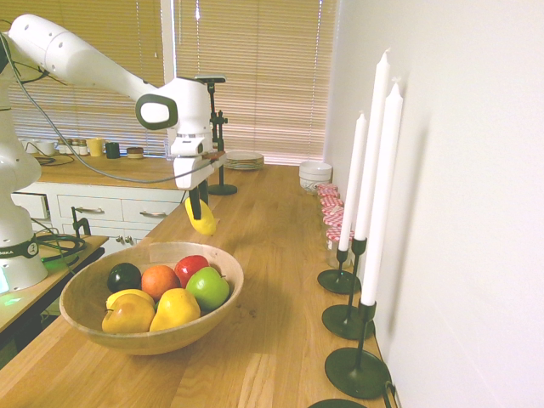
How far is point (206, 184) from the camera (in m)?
0.904
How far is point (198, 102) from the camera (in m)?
0.778
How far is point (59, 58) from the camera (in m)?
0.752
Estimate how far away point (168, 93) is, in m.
0.776
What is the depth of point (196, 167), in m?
0.816
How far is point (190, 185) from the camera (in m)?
0.777
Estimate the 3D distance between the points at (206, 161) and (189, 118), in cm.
13.4
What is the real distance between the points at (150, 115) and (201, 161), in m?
0.161
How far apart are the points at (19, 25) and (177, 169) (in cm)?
47.2
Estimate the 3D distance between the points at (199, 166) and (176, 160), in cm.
7.4
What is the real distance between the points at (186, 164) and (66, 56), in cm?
36.0
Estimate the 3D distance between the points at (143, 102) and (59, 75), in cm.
21.0
